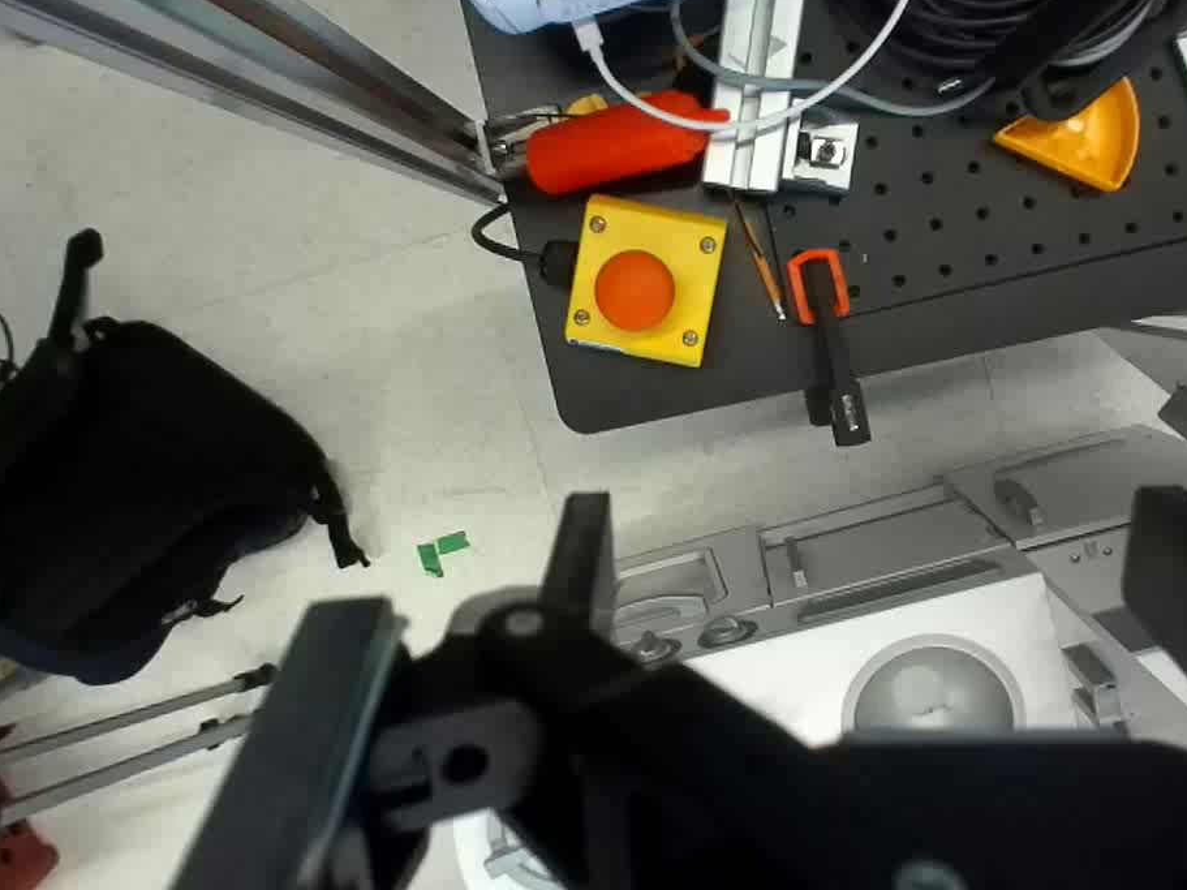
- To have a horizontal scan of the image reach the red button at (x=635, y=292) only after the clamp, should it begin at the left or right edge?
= right
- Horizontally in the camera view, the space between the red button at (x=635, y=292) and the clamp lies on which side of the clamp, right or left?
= left
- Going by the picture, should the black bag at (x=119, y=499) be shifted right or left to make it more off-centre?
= left
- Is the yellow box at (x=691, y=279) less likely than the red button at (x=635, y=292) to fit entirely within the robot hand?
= yes
